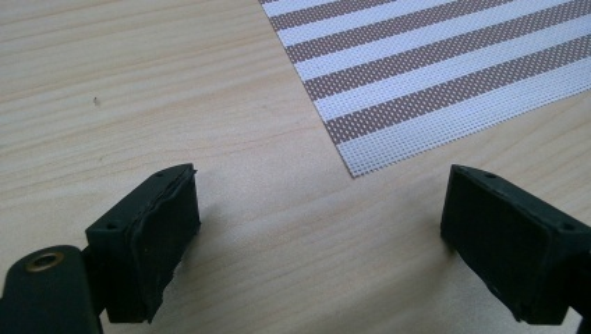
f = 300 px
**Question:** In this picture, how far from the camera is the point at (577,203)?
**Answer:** Its depth is about 106 mm.

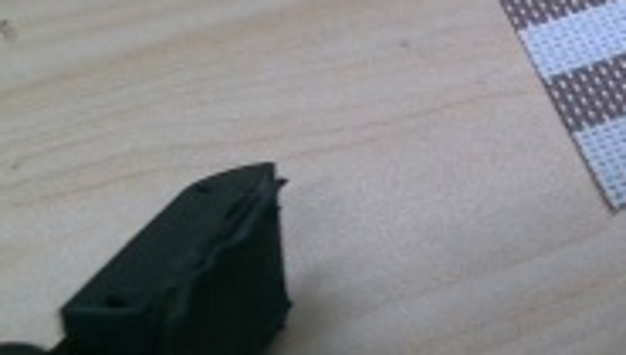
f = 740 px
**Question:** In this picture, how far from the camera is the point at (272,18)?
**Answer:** Its depth is about 136 mm.

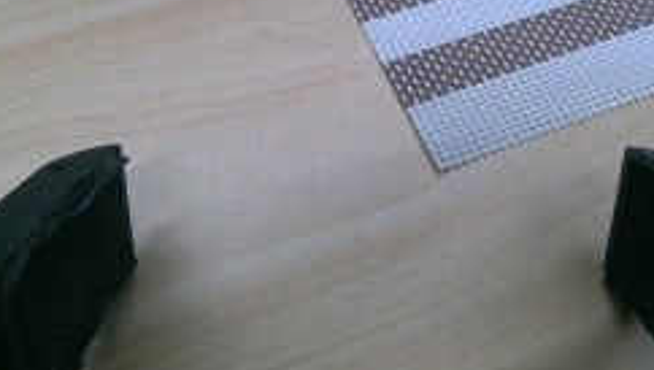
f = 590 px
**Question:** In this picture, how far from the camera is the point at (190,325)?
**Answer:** Its depth is about 99 mm.

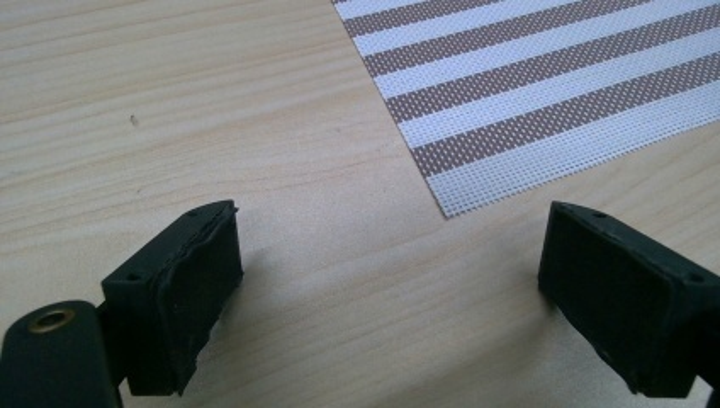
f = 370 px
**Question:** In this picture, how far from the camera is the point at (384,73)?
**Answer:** Its depth is about 136 mm.

